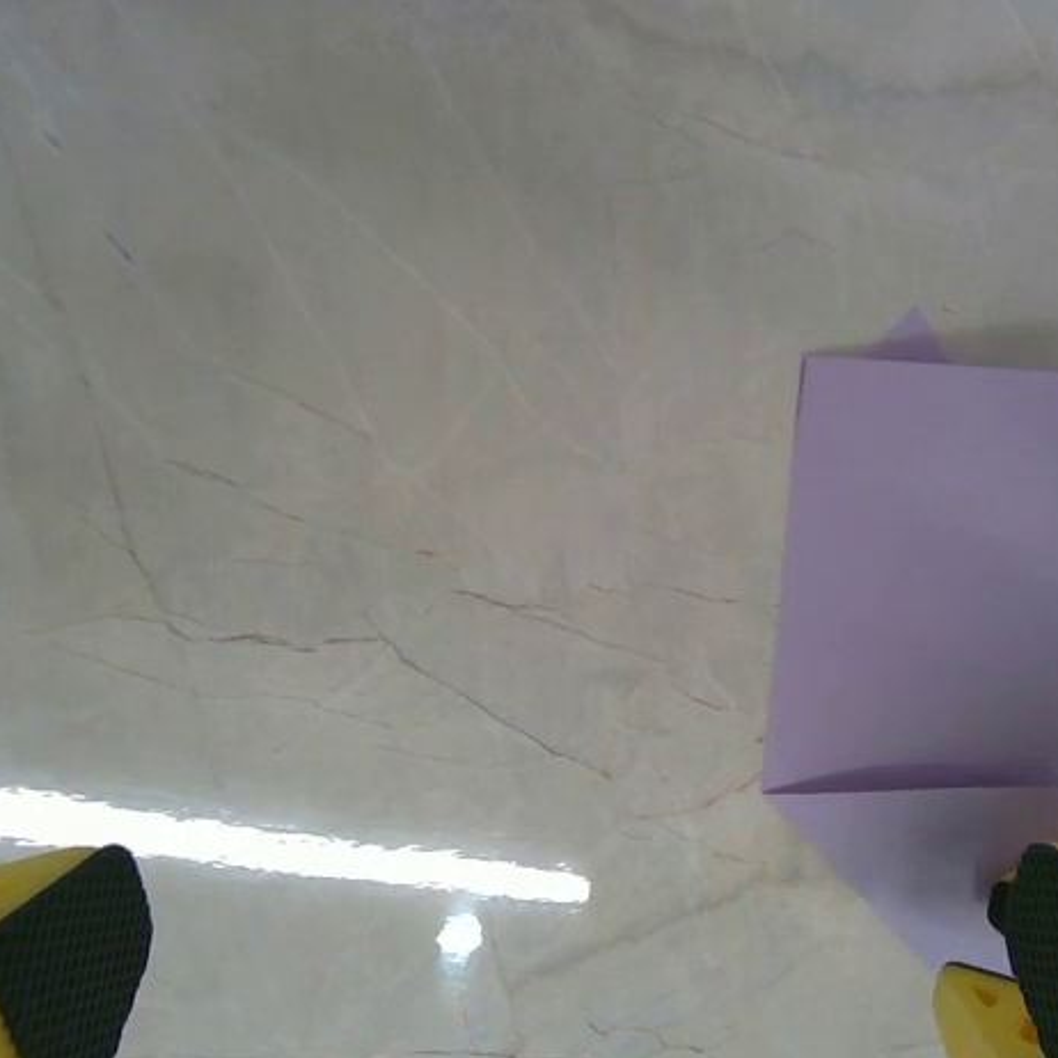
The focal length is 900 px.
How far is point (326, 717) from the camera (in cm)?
16.2
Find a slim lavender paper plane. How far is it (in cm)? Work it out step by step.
Position in the image: (974, 504)
Endpoints: (900, 934), (996, 370)
Span in pixels = sqrt((996 - 900)^2 + (934 - 370)^2) = 572 px
Real span: about 14.9 cm
Distance = focal length * real span / span in pixels = 900 * 14.9 / 572 = 23.4 cm
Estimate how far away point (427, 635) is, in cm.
16.7
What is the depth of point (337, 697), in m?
0.16
